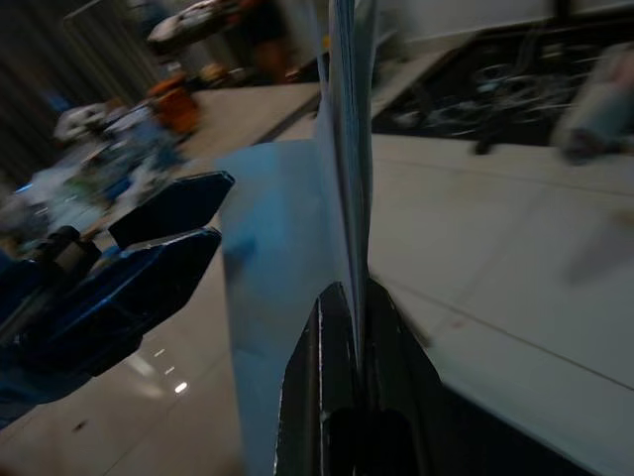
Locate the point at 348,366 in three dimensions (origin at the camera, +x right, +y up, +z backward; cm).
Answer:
(0.6, -2.4, -7.1)

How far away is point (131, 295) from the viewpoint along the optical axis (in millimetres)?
143

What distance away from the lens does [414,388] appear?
67 millimetres

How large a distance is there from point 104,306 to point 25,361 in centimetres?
3.3

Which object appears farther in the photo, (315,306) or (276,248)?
(276,248)

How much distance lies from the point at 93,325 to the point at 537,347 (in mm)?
930

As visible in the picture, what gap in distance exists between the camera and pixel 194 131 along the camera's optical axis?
849 mm

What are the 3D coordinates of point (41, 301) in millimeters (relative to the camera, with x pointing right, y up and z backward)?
(-112, -29, -164)

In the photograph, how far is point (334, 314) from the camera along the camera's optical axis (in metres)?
0.082

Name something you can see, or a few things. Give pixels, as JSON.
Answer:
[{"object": "sheet", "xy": [343, 150]}]

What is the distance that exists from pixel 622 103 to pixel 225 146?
2.792ft

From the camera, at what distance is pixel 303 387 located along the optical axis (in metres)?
0.069

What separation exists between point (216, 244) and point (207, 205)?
7.4 cm

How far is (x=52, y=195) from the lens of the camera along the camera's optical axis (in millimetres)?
780

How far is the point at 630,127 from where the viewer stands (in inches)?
35.31

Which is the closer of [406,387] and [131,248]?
[406,387]

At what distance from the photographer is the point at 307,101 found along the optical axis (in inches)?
26.67

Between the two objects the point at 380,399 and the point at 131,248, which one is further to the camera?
the point at 131,248
